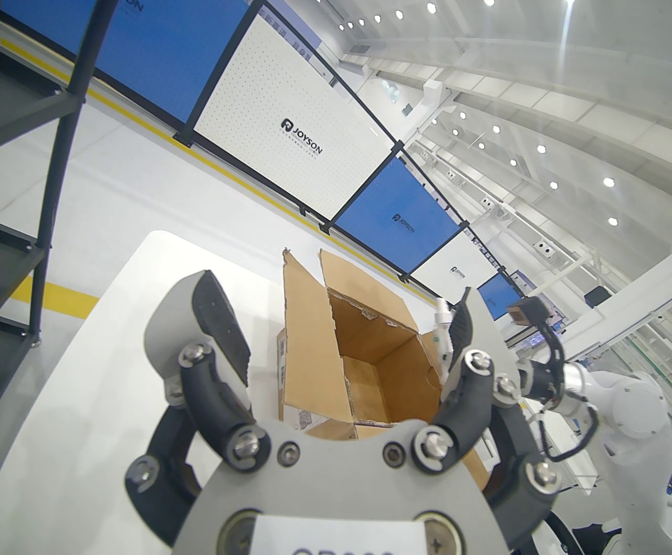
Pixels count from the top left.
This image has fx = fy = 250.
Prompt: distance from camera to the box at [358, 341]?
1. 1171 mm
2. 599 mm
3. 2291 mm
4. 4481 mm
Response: 2

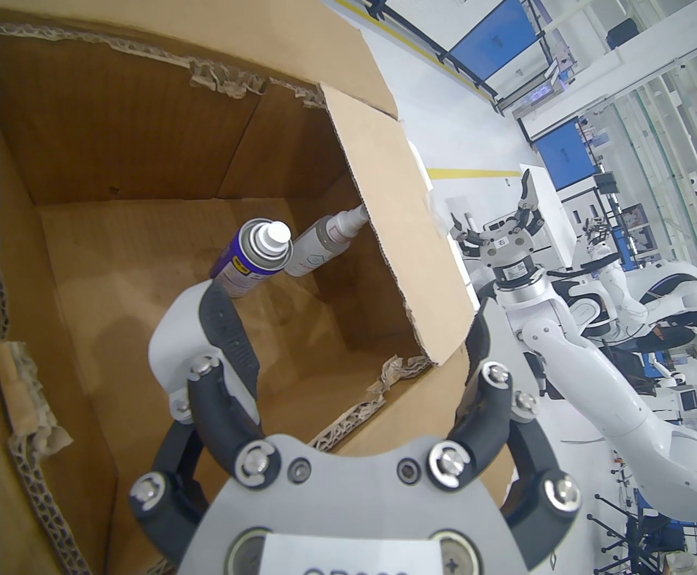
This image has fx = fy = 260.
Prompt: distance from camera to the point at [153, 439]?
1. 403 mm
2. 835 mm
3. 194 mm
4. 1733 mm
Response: 3

